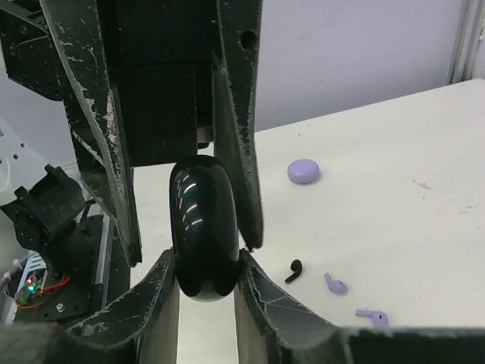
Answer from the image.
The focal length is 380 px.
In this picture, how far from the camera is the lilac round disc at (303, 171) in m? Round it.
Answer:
0.58 metres
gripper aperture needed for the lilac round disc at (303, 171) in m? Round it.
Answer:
0.05 metres
